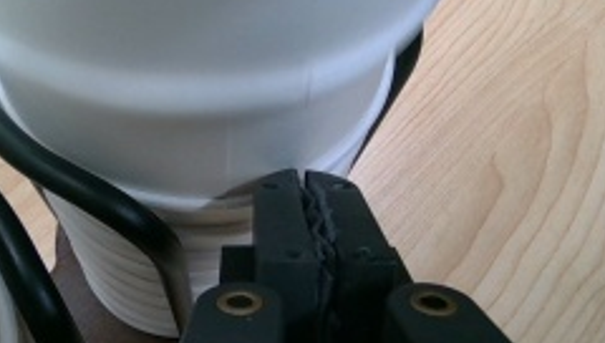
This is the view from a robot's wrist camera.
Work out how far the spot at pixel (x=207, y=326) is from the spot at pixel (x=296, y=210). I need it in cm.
2.8
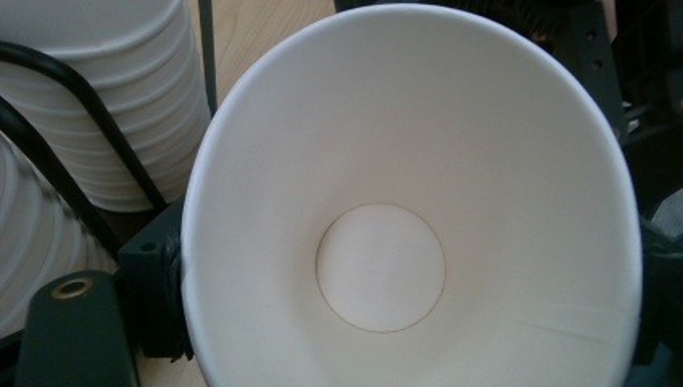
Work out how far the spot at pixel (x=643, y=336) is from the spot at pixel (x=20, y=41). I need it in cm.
17.9
